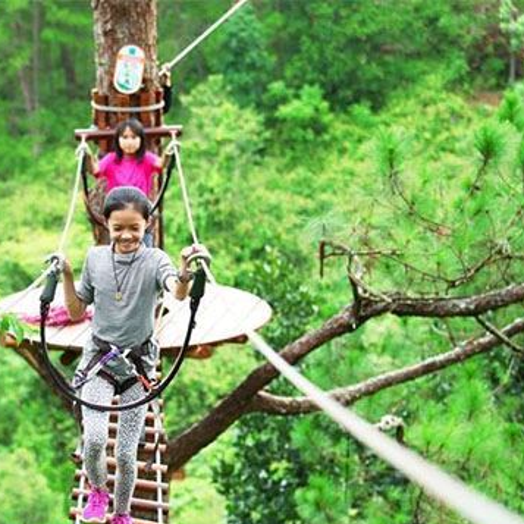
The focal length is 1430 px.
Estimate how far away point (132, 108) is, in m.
5.480
